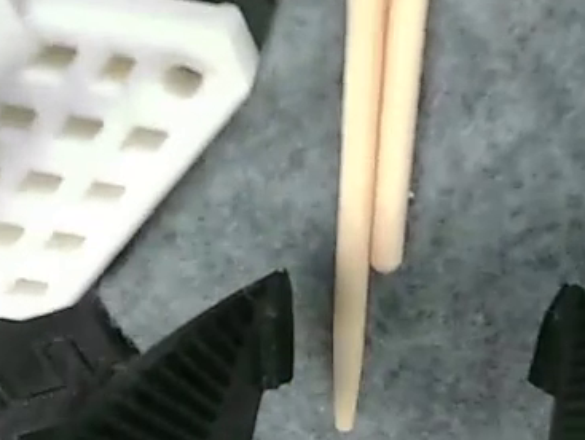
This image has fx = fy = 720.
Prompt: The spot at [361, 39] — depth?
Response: Maybe 11.3 centimetres.

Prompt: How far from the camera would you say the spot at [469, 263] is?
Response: Estimated at 13.7 centimetres.

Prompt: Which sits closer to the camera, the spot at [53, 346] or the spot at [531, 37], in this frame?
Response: the spot at [531, 37]

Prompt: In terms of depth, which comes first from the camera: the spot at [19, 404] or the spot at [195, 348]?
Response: The spot at [195, 348], I think.

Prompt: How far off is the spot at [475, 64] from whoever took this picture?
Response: 11.8 centimetres, roughly.

